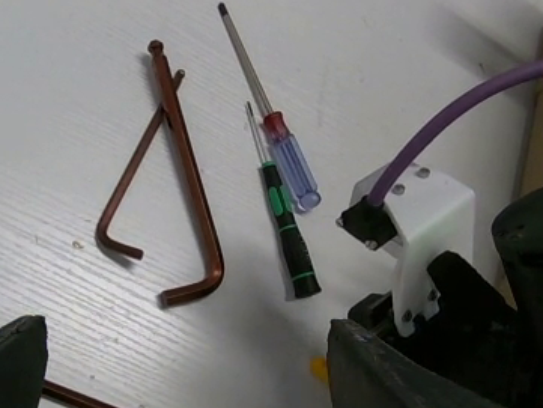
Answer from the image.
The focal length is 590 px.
Q1. Were the photo reflected across its vertical midline, where would the thin hex key located at [107, 243] end up, right or left?
A) left B) right
A1. B)

Q2. Which border of the image, left or right, is nearer to the thin hex key located at [107, 243]?
A) right B) left
A2. B)

